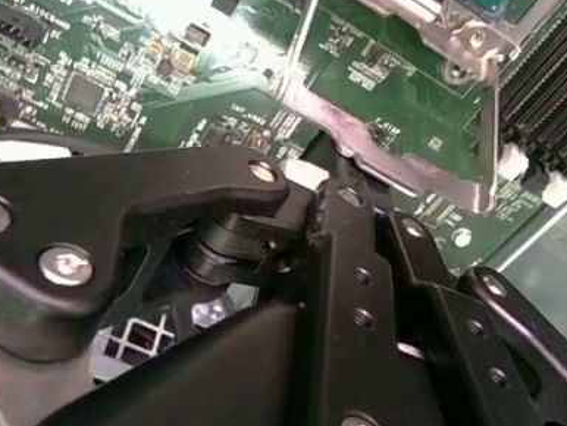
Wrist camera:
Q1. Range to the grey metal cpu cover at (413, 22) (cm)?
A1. Around 17.4 cm

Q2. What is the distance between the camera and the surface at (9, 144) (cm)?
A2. Around 22.6 cm

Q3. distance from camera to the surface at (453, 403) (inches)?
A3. Around 3.2 in

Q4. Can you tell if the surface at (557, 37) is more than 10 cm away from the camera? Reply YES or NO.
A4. YES

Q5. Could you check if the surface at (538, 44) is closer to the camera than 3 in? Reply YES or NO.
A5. NO

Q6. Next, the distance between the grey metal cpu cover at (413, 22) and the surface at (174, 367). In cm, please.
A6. Around 14.0 cm

